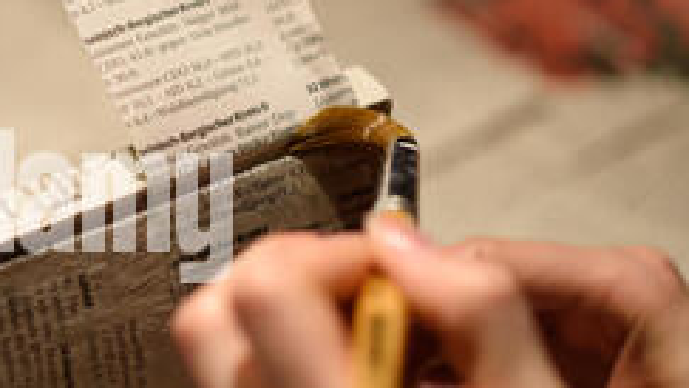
1. Let me know the depth of point 60,295. In inches, please.
16.3
2. Kindly provide the distance between point 182,199 and the white paper slip at 205,41. In inches, please.
1.3
3. Checking: how far is point 163,157 from point 60,295 in inches?
1.4
4. Give me the depth of the white paper slip at 205,41. In inches, please.
16.5
